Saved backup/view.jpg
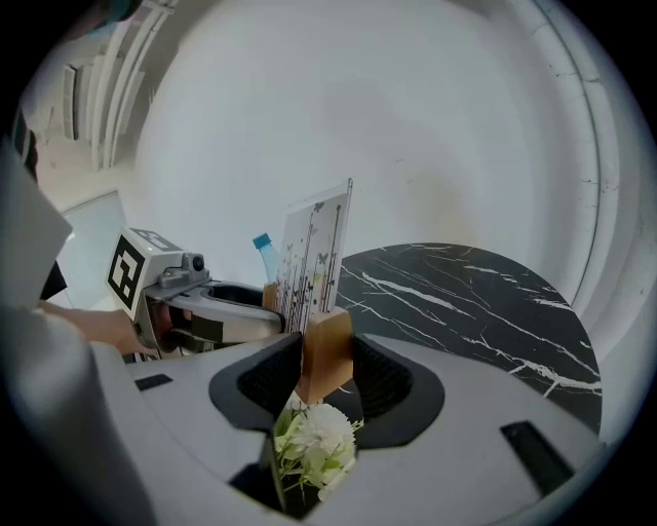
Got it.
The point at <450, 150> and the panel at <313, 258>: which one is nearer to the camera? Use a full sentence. Between the panel at <313, 258> and the point at <450, 150>, the nearer to the camera turns out to be the panel at <313, 258>.
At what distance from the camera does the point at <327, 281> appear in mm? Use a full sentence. Relative to the camera, the point at <327, 281> sits at a depth of 107 mm.
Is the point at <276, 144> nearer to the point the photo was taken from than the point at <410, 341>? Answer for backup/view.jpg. Nope.
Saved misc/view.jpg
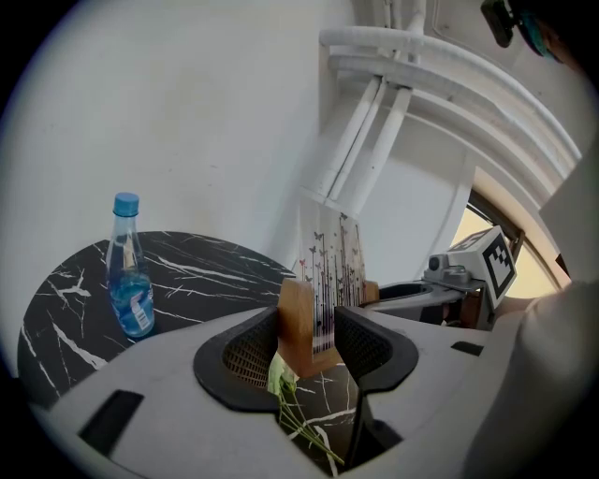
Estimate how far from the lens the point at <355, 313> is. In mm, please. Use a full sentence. From the viewpoint of this photo, the point at <355, 313> is 95 mm away.
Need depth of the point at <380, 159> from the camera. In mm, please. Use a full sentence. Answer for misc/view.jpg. Seen from the camera, the point at <380, 159> lies at a depth of 591 mm.
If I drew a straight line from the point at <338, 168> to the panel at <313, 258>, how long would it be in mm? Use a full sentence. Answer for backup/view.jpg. The segment joining the point at <338, 168> and the panel at <313, 258> has a length of 495 mm.
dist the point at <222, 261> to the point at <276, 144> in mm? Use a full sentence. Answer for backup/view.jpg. The distance separating the point at <222, 261> and the point at <276, 144> is roughly 848 mm.
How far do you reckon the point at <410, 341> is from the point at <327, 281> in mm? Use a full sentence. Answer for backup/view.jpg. A string stretched from the point at <410, 341> to the point at <327, 281> would measure 207 mm.
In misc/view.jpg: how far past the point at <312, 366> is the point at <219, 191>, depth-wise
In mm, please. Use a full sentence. The camera's distance to the point at <219, 191> is greater than its distance to the point at <312, 366> by 444 mm.
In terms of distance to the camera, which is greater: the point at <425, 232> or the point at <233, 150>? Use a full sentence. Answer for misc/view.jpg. As for the point at <425, 232> and the point at <233, 150>, the farther away is the point at <425, 232>.
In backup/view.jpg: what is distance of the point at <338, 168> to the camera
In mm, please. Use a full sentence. The depth at the point at <338, 168> is 491 mm.
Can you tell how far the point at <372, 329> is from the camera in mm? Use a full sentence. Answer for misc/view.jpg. The z-distance from the camera to the point at <372, 329> is 68 mm.
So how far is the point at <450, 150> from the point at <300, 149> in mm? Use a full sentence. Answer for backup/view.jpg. Measured point to point, the point at <450, 150> and the point at <300, 149> are 504 mm apart.
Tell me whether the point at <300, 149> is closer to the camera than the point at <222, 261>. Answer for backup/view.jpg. Yep.
